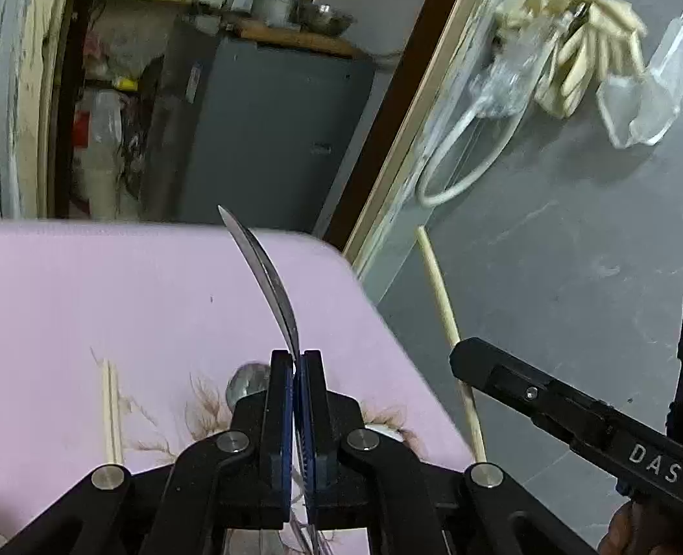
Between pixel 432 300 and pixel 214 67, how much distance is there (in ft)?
2.447

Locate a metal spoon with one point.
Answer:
(264, 273)

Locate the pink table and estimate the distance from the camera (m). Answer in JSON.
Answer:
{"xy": [8, 303], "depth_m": 0.212}

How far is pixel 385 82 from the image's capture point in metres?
1.053

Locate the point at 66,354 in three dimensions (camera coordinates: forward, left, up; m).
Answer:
(0.226, 0.188, -0.056)

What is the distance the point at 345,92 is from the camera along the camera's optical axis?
1.050 meters

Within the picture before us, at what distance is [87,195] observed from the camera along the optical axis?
1.306m

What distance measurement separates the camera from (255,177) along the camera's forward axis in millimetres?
1086

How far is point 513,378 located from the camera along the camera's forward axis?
0.486 feet

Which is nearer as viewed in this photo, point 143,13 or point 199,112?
point 199,112

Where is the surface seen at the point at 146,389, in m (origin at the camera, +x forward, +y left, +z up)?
(0.242, 0.130, -0.078)

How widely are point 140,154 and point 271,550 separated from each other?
1.541 m

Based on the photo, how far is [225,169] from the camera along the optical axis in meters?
1.012

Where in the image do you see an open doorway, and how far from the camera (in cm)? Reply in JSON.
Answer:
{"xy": [235, 37], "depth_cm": 81.4}

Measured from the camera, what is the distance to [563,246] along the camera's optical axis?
0.651 metres

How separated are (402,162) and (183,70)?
0.677 metres

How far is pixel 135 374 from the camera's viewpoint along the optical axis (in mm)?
246

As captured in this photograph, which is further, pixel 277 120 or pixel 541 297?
pixel 277 120

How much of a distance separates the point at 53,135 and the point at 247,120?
1.713ft

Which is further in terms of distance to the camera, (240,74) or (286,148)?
(286,148)
